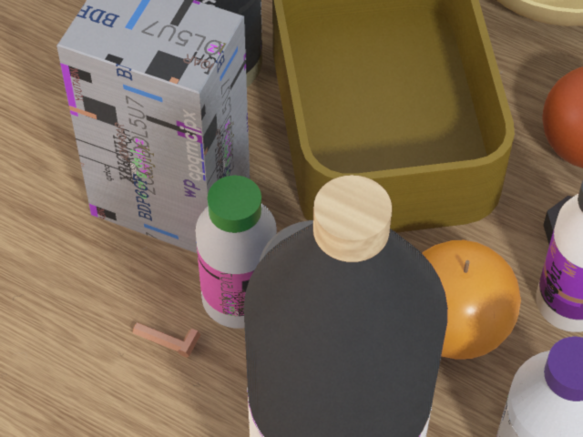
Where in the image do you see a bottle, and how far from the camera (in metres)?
(343, 325), 0.589 metres

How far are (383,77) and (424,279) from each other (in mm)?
398

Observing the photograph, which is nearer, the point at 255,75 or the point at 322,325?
the point at 322,325

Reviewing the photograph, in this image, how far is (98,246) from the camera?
3.021 ft

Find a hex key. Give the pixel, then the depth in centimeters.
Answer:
[168, 340], 87.7 centimeters

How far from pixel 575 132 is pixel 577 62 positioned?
4.30 inches

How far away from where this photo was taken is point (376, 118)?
0.972m

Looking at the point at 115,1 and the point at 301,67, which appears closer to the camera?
the point at 115,1

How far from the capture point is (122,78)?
2.599 feet

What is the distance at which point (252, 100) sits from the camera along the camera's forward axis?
98.4cm

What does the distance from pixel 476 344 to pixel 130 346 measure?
0.208 m

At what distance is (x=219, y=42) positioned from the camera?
79.3 centimetres

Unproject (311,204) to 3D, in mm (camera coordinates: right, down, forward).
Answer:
(12, -9, 911)

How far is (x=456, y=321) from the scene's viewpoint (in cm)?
83.1

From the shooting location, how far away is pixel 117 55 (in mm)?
787

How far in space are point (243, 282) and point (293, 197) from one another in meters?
0.114

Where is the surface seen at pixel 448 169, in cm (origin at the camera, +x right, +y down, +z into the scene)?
(9.4, -2.9, 87.5)

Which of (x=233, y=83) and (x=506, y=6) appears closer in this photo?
(x=233, y=83)

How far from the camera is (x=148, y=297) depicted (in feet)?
2.955
